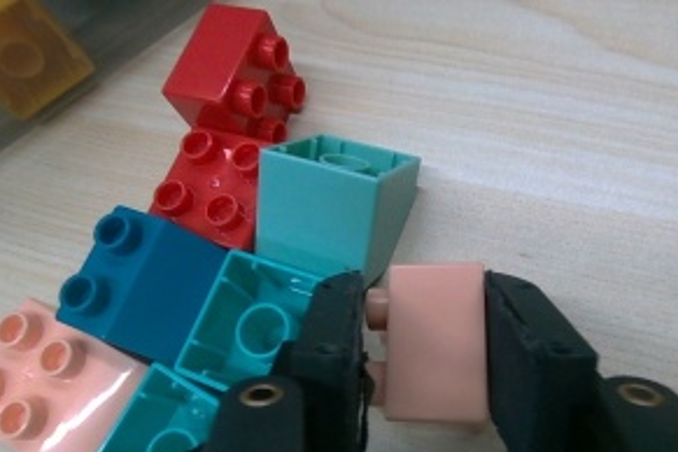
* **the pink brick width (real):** 0.02 m
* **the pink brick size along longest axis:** 0.03 m
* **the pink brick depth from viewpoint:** 0.10 m
